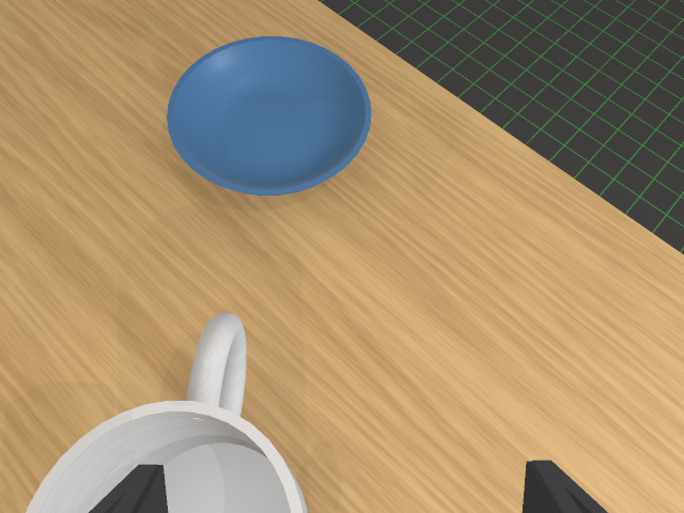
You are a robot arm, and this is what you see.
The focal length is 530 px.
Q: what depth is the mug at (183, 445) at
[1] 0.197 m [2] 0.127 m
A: 1
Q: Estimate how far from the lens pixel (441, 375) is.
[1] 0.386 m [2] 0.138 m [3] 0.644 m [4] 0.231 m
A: 4
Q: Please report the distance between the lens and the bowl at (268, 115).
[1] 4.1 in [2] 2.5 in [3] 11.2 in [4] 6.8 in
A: 3
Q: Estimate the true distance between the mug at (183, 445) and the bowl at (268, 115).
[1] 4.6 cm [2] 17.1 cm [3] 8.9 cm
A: 2
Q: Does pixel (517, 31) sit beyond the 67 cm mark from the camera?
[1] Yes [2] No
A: 1
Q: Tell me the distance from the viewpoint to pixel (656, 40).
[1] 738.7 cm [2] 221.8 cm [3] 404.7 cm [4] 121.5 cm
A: 4
